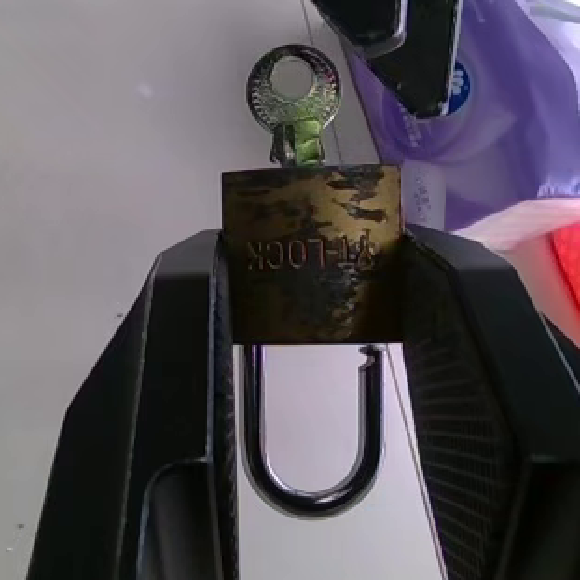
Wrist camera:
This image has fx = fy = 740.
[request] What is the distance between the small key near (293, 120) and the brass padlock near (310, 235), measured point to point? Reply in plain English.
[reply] 0.7 inches or so.
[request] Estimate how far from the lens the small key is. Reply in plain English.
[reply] About 4.0 inches.
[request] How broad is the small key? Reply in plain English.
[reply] Just about 0.5 inches.
